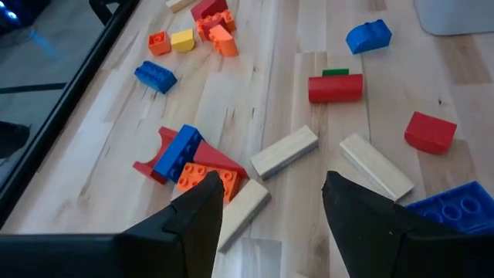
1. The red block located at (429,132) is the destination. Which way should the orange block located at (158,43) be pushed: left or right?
Right
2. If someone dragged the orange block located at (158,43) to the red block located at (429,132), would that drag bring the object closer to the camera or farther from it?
Closer
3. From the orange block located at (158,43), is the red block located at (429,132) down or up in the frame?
Down
